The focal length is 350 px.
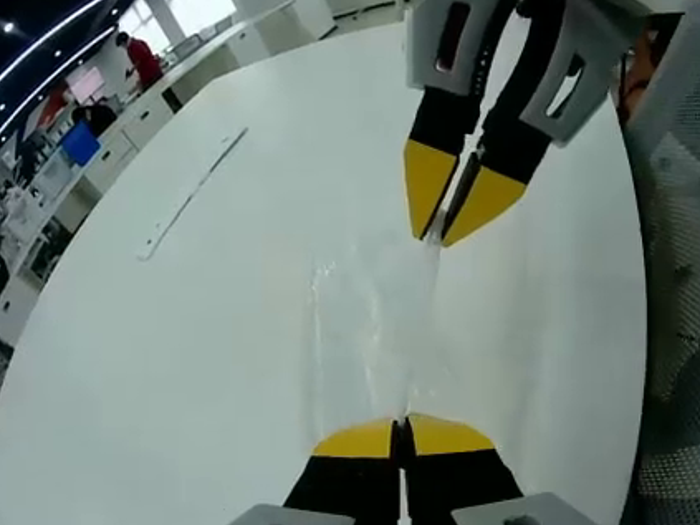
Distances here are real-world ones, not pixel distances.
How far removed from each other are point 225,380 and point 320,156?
286mm

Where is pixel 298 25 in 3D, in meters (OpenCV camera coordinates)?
(-0.705, -2.817, 3.506)

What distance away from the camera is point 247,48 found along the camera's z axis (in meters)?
2.636

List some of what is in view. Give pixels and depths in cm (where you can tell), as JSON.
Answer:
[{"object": "clear plastic zip bag", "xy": [378, 328]}, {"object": "thin long strip", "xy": [194, 196], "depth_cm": 52.0}, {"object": "white table", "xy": [186, 386], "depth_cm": 29.3}]

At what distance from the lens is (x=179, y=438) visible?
0.261m

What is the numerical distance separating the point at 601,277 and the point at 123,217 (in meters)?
0.799

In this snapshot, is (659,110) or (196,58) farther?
(196,58)

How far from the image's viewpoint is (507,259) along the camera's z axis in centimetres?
23.8

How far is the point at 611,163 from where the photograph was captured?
24.3 centimetres

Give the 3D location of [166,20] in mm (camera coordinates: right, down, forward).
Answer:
(-3314, -4048, 4351)

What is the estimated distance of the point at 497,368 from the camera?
0.645 ft

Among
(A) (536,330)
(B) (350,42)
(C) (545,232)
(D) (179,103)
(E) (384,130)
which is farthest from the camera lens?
(D) (179,103)

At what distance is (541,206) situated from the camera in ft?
0.824

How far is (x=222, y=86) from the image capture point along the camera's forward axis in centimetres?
96.9

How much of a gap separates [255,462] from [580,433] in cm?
21.8

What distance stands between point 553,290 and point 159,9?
22.443ft

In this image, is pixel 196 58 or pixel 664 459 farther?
pixel 196 58

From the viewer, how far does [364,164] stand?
0.379 metres
